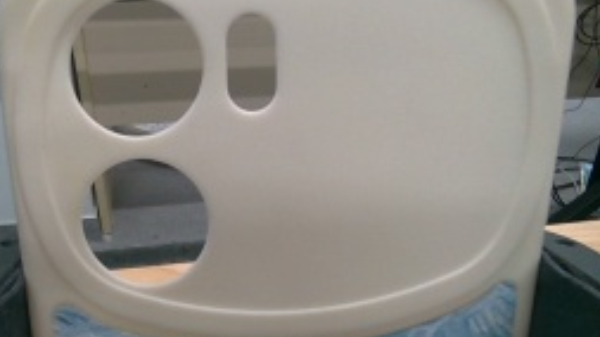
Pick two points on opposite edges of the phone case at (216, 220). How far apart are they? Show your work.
True span ≈ 7.7 cm
Edge pixels: (17, 220), (544, 220)
Span in the image = 544 - 17 = 527 px
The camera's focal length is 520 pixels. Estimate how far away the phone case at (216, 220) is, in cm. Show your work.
Depth = focal length · true span / span in the image = 520 · 7.7 / 527 = 7.6 cm
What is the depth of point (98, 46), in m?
1.187
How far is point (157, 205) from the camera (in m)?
1.649
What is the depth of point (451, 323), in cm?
7.7
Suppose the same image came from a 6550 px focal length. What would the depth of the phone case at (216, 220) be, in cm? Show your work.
Depth = focal length · true span / span in the image = 6550 · 7.7 / 527 = 95.7 cm
